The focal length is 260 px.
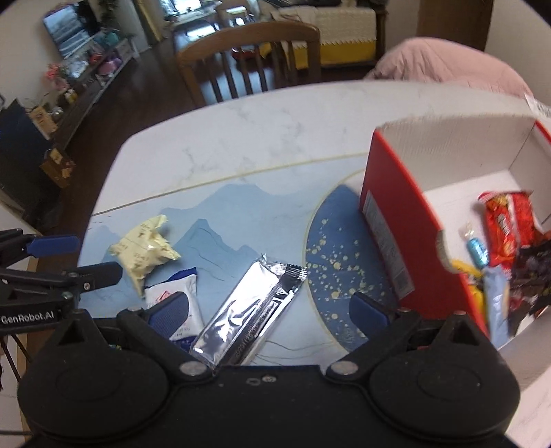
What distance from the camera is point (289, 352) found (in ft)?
0.678

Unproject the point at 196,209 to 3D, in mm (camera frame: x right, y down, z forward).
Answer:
(-88, -30, 296)

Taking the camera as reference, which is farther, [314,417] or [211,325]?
[211,325]

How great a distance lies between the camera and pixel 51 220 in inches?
55.88

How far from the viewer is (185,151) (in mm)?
352

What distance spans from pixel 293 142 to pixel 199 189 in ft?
0.448

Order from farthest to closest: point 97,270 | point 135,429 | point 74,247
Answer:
point 74,247
point 97,270
point 135,429

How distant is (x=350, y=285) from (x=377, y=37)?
6.385 ft

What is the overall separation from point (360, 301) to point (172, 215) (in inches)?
9.91

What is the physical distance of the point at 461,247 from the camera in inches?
8.63

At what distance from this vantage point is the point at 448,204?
0.803 feet

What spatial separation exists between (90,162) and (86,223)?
67.7 centimetres

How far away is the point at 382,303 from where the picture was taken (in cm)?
21.3

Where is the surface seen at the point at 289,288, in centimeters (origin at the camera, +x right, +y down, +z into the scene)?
(1.6, 4.6, 21.7)

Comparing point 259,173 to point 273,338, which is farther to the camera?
point 259,173

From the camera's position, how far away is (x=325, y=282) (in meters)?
0.232

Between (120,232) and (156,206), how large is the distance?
0.206ft

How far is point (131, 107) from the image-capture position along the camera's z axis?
2.015 m

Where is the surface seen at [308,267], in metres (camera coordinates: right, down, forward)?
(0.036, 0.031, 0.242)

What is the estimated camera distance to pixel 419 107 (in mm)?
335

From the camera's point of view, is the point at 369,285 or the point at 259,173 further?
the point at 259,173

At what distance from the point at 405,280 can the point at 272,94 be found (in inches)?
14.11

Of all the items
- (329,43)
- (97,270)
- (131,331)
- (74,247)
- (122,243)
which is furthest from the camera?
(329,43)
